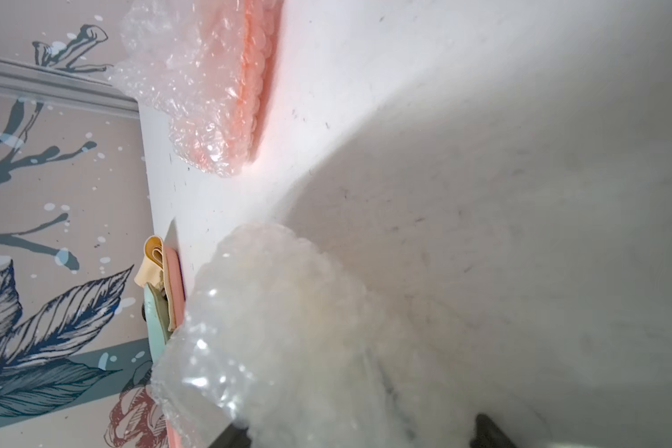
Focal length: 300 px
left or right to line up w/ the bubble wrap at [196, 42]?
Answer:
left
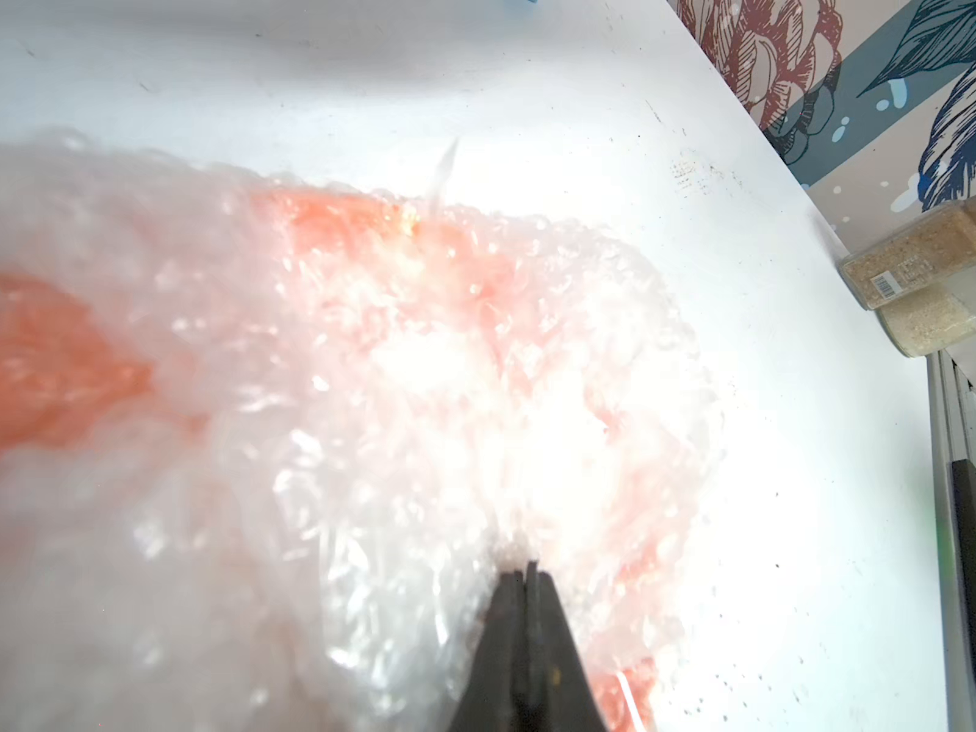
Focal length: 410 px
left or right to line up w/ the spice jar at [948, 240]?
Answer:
right
